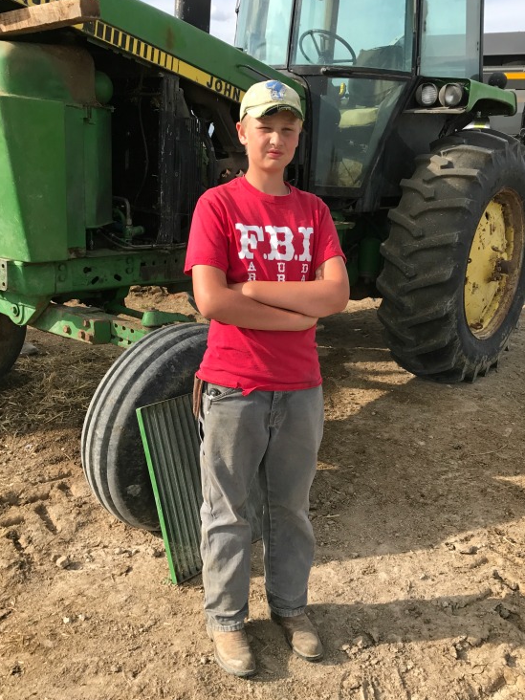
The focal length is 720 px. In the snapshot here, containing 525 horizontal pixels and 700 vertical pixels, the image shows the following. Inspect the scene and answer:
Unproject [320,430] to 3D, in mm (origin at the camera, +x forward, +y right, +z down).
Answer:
(2165, 175, 242)

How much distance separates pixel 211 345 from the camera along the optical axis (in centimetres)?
208

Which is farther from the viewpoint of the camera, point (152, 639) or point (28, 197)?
point (28, 197)

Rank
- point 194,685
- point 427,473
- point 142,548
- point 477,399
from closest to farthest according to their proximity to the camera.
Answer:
point 194,685, point 142,548, point 427,473, point 477,399

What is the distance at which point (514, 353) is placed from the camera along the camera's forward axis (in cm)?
538

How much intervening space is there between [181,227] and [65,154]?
29.1 inches

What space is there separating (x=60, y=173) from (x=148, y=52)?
673 millimetres

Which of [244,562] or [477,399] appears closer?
[244,562]

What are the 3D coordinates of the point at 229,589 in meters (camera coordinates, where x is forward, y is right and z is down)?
(2.15, -0.10, 0.71)

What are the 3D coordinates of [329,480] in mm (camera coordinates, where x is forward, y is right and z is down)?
(3307, 307, 598)

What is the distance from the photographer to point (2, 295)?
3.26 meters

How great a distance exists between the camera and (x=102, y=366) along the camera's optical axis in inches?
179

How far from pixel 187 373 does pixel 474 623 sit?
4.29ft

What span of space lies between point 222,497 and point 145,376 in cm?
70

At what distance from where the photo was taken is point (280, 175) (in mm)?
2085

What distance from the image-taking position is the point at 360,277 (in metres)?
4.77

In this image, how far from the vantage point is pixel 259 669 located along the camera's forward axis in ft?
6.96

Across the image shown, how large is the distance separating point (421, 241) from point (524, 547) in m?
1.72

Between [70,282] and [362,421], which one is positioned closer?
[70,282]

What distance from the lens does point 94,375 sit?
4403mm

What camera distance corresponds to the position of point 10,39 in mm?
2852

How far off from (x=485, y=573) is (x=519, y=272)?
9.07 feet

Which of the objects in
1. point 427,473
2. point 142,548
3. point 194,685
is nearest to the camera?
point 194,685
